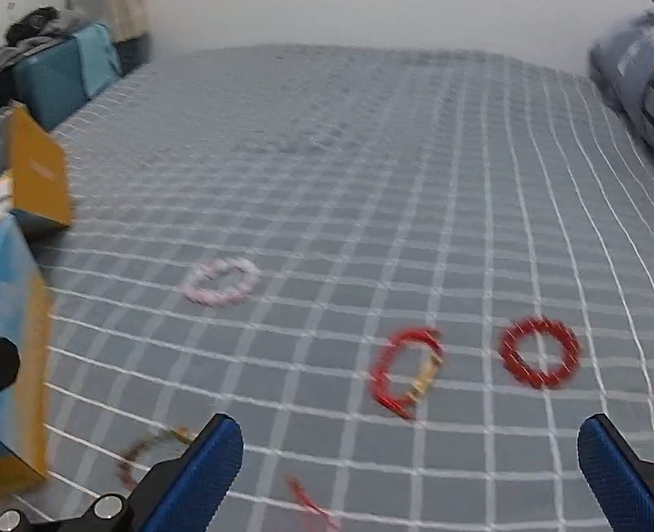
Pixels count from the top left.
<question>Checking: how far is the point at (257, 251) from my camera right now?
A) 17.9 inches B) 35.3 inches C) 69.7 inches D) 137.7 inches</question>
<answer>A)</answer>
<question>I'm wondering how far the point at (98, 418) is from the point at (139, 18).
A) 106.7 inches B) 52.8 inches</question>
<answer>B)</answer>
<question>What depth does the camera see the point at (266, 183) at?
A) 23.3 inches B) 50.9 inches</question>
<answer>A)</answer>
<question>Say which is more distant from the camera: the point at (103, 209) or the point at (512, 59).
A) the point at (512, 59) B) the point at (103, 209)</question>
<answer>A)</answer>
